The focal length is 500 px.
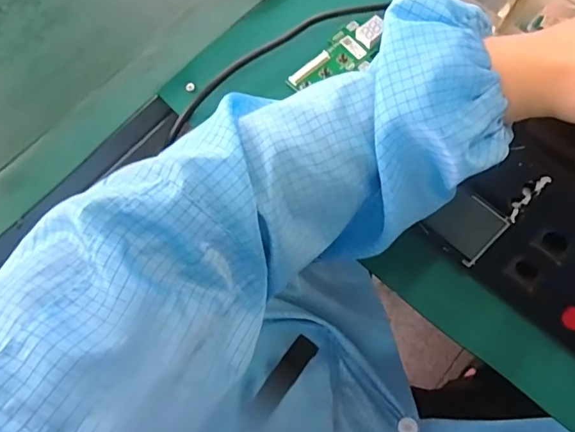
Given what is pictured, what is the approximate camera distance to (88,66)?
42.5 centimetres

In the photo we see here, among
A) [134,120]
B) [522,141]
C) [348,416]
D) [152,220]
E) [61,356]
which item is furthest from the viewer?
[348,416]

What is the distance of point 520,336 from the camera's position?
13.29 inches

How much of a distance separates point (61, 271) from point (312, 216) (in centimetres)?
11.8

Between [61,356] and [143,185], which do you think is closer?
[61,356]

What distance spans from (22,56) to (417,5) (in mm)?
342

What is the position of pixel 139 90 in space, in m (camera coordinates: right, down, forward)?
(-0.116, -0.102, 0.411)

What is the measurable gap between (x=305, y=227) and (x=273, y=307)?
27.5cm

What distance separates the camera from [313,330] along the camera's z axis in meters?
0.54

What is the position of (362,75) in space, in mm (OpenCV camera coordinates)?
(40, -73, 250)

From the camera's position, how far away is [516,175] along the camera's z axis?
0.993 feet

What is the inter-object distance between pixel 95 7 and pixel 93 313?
32.5 cm

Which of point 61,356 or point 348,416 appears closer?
point 61,356

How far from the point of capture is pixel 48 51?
43.2cm

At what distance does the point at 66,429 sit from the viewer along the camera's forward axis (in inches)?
7.75

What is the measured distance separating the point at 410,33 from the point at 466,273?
0.19 metres

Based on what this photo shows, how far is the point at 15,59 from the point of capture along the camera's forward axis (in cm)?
43.4

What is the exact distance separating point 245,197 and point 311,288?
0.34 m

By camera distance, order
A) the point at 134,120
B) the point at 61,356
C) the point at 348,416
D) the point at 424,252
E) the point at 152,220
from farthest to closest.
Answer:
the point at 348,416 > the point at 134,120 > the point at 424,252 > the point at 152,220 > the point at 61,356

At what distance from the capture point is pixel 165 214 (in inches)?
9.37

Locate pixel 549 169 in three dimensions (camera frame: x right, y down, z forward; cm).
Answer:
(16.4, -2.9, 29.0)

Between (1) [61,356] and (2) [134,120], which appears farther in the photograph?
(2) [134,120]

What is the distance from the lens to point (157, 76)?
1.362 ft
